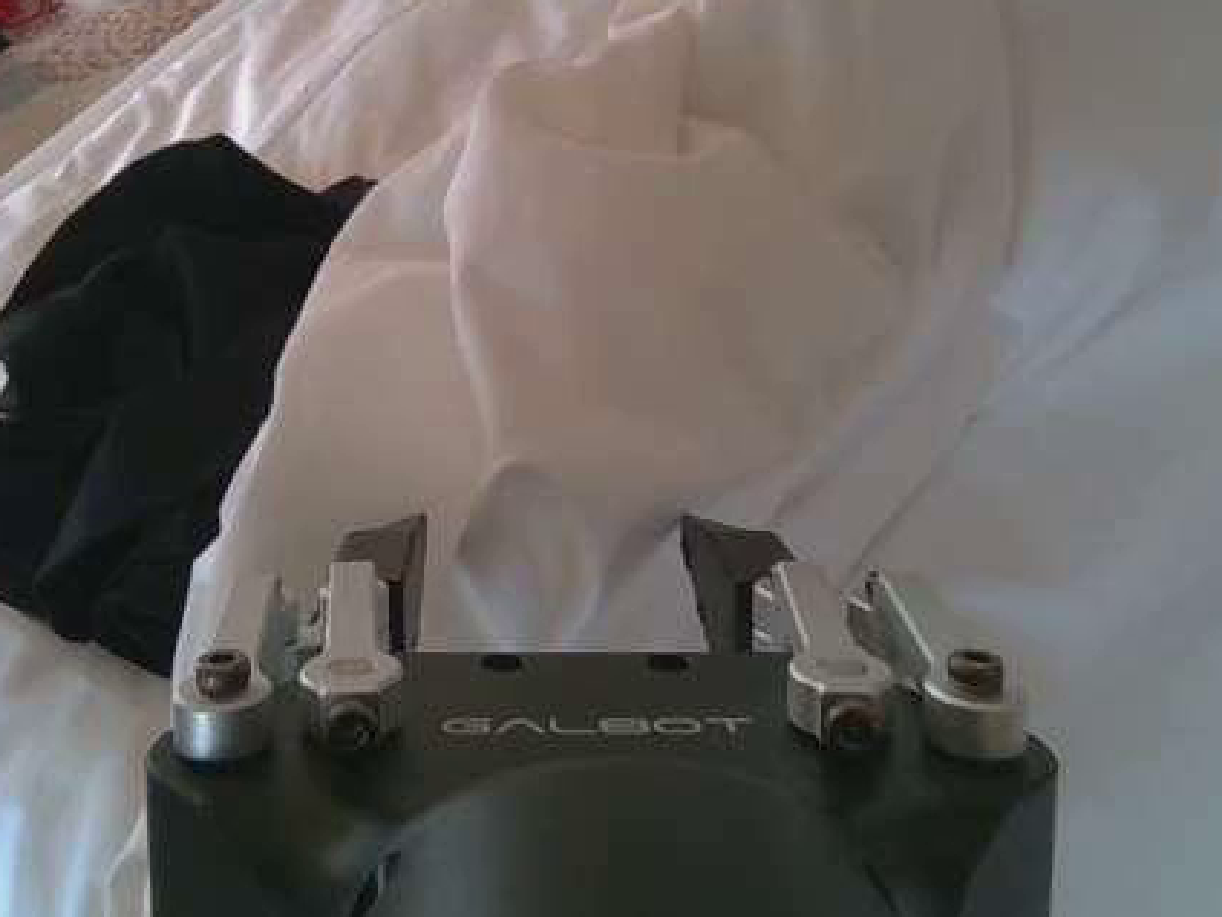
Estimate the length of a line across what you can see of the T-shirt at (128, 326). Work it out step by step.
True size: about 27.4 cm
Endpoints: (14, 610), (205, 139)
Size in pixels = sqrt((205 - 14)^2 + (610 - 139)^2) = 508 px
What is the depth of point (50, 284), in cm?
57.2
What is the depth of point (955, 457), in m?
0.355
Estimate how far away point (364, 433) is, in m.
0.220
